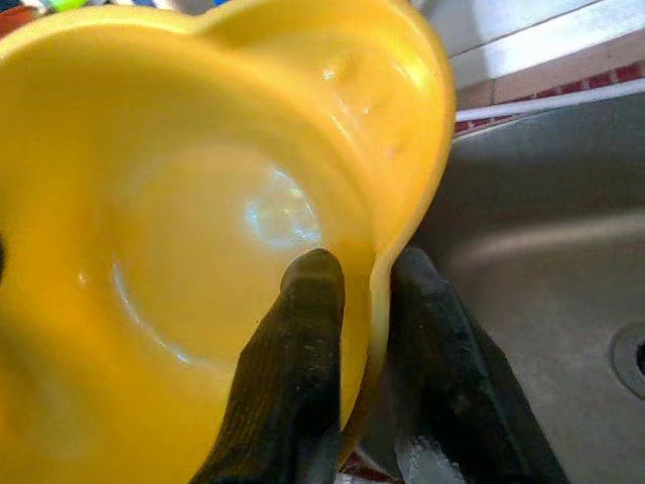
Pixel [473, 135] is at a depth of 15 inches.
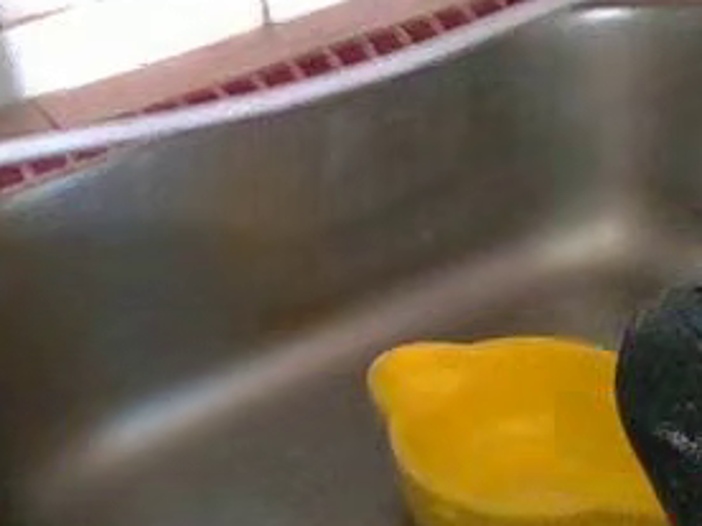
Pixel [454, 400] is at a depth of 17 inches.
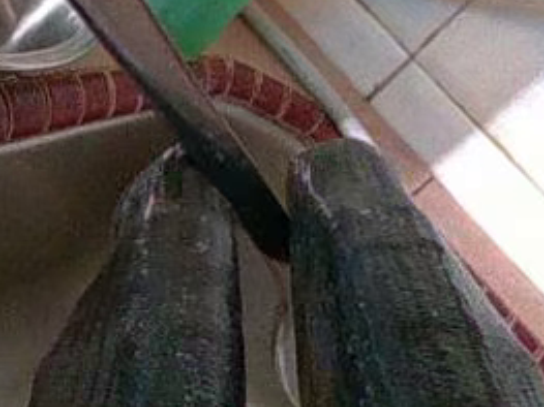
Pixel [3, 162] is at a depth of 10 inches.
